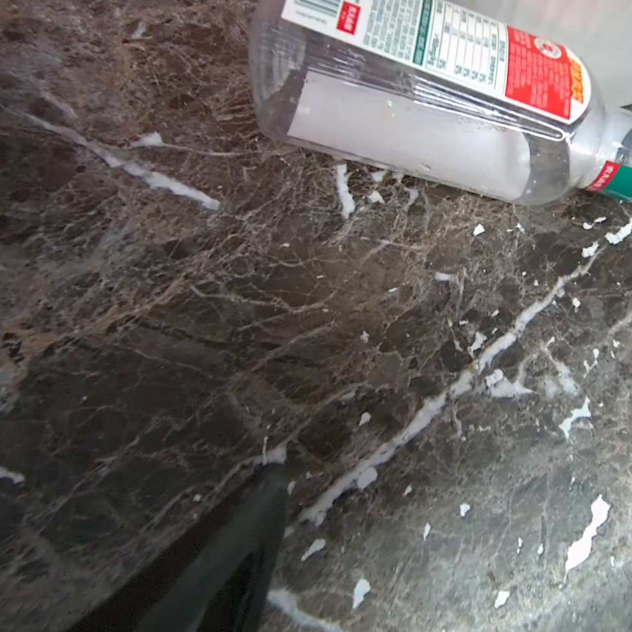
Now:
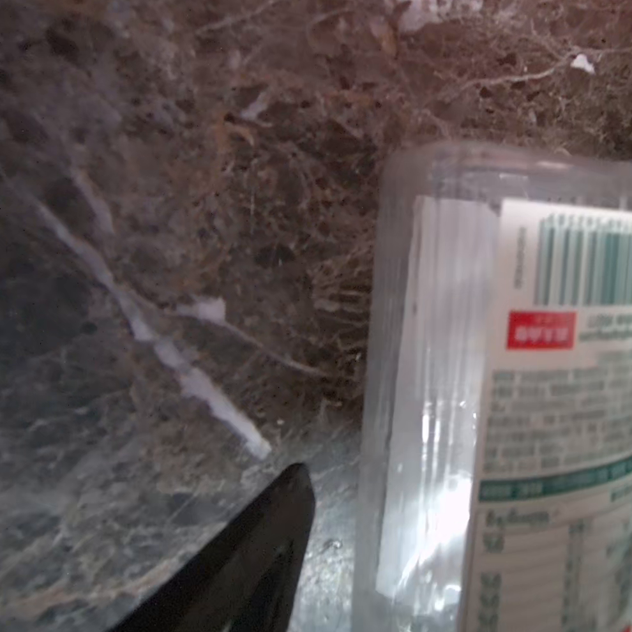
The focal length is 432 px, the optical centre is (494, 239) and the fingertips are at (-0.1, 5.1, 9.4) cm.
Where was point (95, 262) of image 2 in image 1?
[72, 134]
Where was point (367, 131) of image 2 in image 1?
[212, 22]
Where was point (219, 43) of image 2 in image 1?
[104, 7]
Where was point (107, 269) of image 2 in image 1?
[80, 136]
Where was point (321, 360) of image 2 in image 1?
[233, 147]
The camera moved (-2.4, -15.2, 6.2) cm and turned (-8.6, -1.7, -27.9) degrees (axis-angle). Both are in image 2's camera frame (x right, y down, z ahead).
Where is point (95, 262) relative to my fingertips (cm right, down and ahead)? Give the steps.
In image 1: (72, 134)
Lens distortion: small
Corrected for the turn = (72, 134) rotated by (8.6, 1.7, 27.9) degrees = (180, -130)
Disparity in y = -130 − 262 = -392 px
Pixels from centre = -130 − 239 = -369 px
Depth = (focal length × move down − pixels from centre × move ahead) ÷ disparity = (432 × (-15.2) − (-369) × 6.2) ÷ (-392) = (-6566.4 − (-2287.8)) ÷ (-392) = -4278.6 ÷ (-392) = 10.9 cm
Right of the camera = (x − centre x) × depth ÷ focal length = (95 − 494) × 10.9 ÷ 432 = -10.1 cm
Down from the camera = (y − centre y) × depth ÷ focal length = (262 − 239) × 10.9 ÷ 432 = 0.6 cm
Offset = (right, down, depth) − fingertips = (-10.1, 0.6, 10.9) − (-0.1, 5.1, 9.4) = (-10.0, -4.5, 1.5) cm
If I closed now, would that point be between the fingertips? no
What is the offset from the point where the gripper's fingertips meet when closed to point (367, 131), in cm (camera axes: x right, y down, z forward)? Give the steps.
In image 1: (212, 22)
Lens distortion: small
Corrected for the turn = (212, 22) rotated by (8.6, 1.7, 27.9) degrees = (361, -180)
Disparity in y = -180 − 131 = -311 px
Pixels from centre = -180 − 239 = -419 px
Depth = (focal length × move down − pixels from centre × move ahead) ÷ disparity = (432 × (-15.2) − (-419) × 6.2) ÷ (-311) = (-6566.4 − (-2597.8)) ÷ (-311) = -3968.6 ÷ (-311) = 12.8 cm
Right of the camera ≈ -3.8 cm
Down from the camera ≈ -3.0 cm
Offset = (right, down, depth) − fingertips = (-3.8, -3.0, 12.8) − (-0.1, 5.1, 9.4) = (-3.7, -8.1, 3.4) cm
If I closed now, would that point be between the fingertips? no
